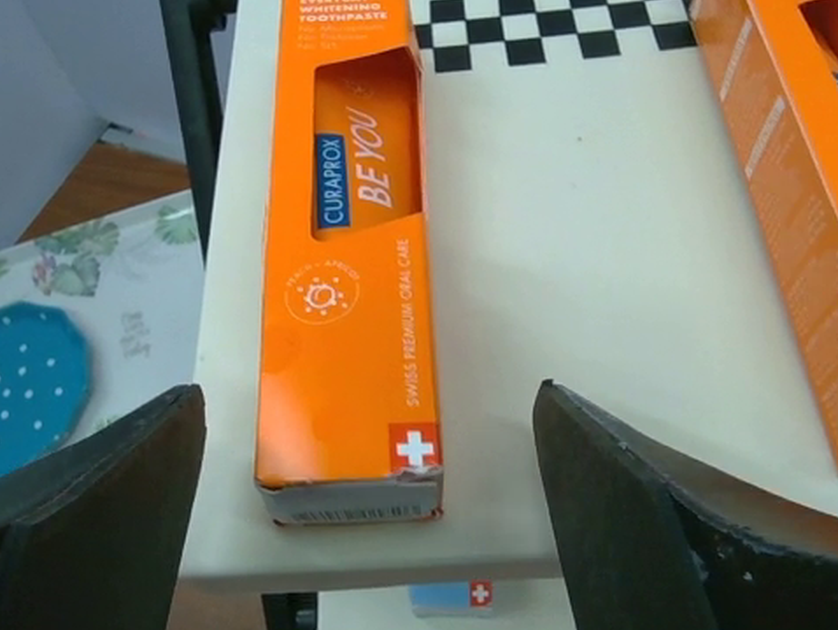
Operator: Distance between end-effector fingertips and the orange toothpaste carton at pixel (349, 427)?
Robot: I estimate 1.6 centimeters.
